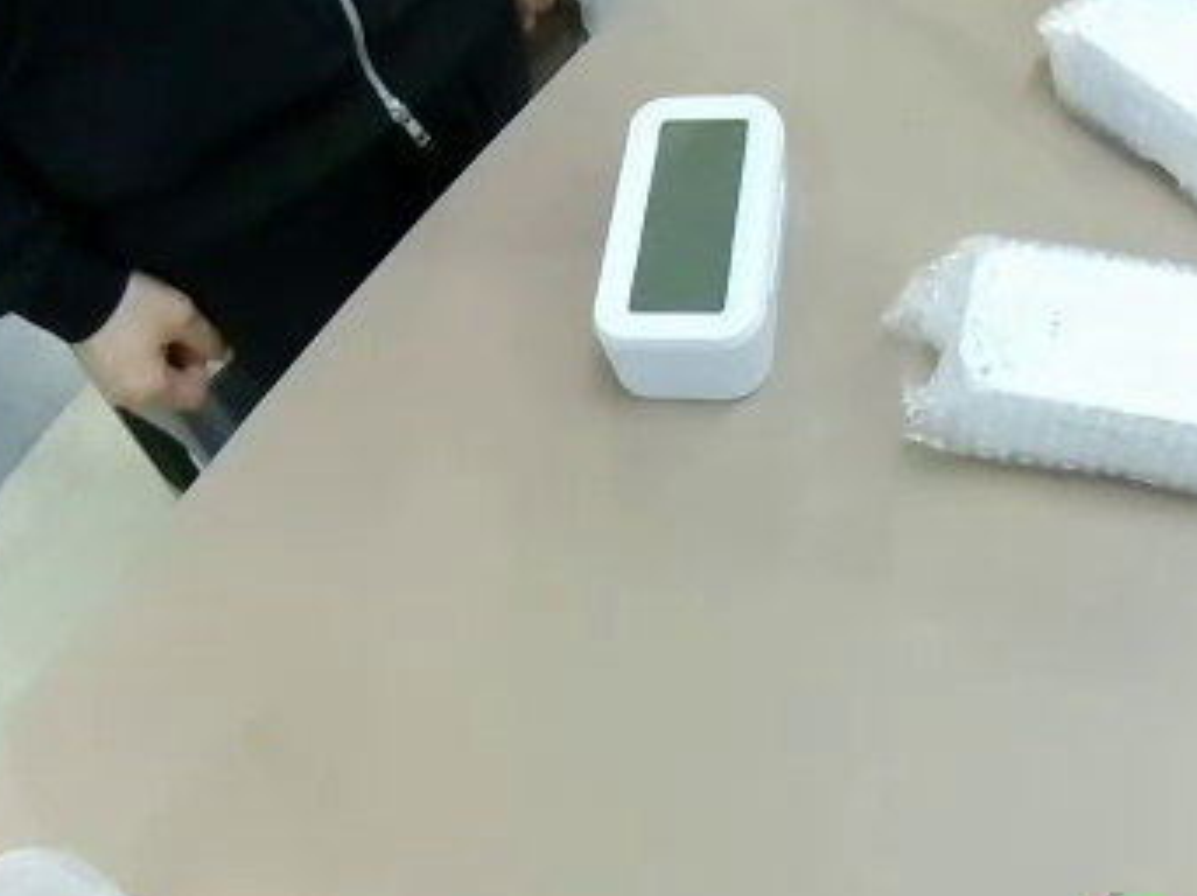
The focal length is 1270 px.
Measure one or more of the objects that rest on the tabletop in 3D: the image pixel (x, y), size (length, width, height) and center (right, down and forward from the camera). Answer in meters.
1. white digital device: [691, 264], [0.140, 0.073, 0.046], [0.046, -0.086, 0.552] m

